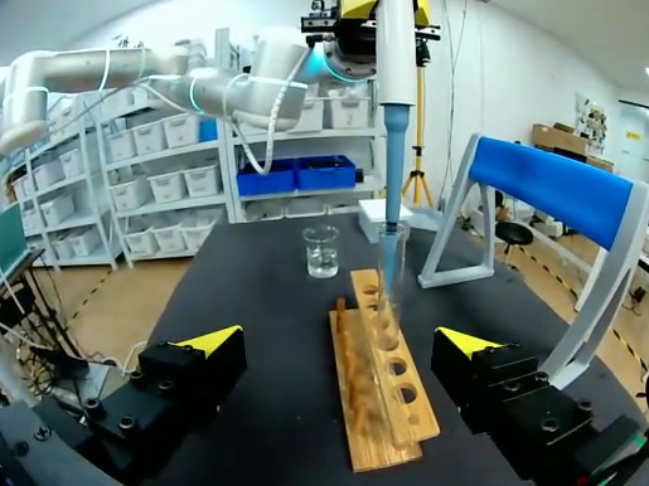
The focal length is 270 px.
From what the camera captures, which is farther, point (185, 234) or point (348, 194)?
point (348, 194)

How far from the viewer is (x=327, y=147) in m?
2.293

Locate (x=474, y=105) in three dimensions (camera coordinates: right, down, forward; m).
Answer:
(1.541, -1.439, 2.174)

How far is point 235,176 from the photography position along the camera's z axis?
180.1 cm

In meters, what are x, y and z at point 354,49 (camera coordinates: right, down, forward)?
(0.027, -0.190, 0.210)

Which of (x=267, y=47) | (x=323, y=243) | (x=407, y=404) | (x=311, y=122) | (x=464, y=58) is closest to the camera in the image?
(x=407, y=404)

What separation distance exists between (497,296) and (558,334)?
143 mm

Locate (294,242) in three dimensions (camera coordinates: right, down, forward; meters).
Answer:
(-0.073, -0.002, 0.641)

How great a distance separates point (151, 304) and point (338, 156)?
193.3 cm

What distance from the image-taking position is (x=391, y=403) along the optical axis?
0.180m

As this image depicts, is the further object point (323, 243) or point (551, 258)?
point (551, 258)

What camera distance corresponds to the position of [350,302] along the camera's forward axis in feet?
1.421

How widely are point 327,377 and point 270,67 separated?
43.6cm

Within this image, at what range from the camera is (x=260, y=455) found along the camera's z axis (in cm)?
20.4

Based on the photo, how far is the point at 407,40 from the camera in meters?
0.119

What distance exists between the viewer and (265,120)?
36.9 cm

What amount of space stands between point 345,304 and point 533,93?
354.9 cm

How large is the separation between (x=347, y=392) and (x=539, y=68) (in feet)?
12.804

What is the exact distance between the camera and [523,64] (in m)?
1.926

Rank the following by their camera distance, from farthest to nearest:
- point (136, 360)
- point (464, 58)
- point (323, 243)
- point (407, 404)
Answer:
1. point (464, 58)
2. point (136, 360)
3. point (323, 243)
4. point (407, 404)

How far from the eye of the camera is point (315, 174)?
1.792 m

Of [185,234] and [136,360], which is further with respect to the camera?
[185,234]

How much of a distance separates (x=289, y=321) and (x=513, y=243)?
1.662 metres
